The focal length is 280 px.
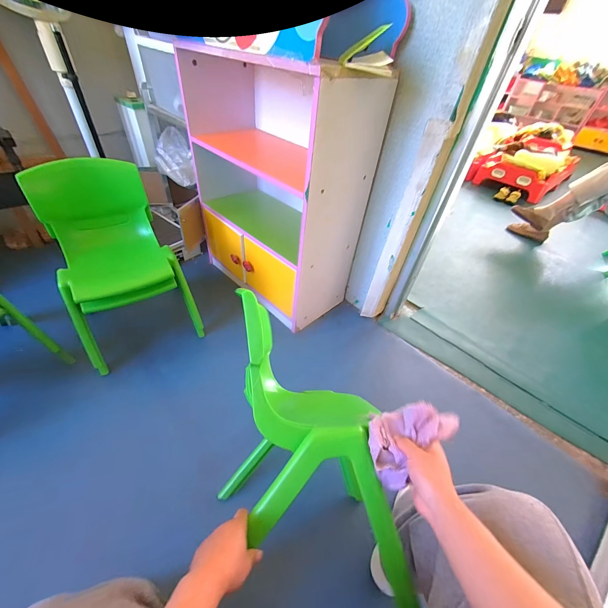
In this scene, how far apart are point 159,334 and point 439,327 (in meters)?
1.12

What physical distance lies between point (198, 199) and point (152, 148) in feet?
1.21

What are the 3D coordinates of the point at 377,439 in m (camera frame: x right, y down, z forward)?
(0.107, 0.199, 0.407)

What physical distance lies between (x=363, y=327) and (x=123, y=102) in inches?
52.68

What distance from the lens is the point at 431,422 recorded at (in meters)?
0.40

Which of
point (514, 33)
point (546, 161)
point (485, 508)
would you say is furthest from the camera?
point (546, 161)

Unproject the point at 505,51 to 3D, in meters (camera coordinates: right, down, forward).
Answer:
(0.435, -0.546, 0.601)

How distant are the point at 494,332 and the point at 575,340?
30.0 centimetres

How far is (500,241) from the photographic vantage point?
5.935ft

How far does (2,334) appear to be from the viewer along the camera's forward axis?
33.69 inches

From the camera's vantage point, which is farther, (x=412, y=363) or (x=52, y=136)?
(x=52, y=136)

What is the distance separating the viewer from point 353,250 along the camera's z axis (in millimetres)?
1044

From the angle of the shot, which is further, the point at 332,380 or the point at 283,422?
the point at 332,380

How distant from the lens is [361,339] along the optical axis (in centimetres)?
112.4

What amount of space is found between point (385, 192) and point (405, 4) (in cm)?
40.4

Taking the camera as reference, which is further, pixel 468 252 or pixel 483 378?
pixel 468 252

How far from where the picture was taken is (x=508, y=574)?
0.26 meters

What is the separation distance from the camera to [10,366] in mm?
875

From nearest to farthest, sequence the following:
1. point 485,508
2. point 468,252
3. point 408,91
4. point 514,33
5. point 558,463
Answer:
point 485,508 → point 514,33 → point 408,91 → point 558,463 → point 468,252

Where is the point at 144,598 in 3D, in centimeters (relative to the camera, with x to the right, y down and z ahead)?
(-18.5, 34.2, 32.2)

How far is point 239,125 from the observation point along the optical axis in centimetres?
102.9

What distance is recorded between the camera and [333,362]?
3.665ft

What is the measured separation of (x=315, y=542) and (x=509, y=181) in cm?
274.6
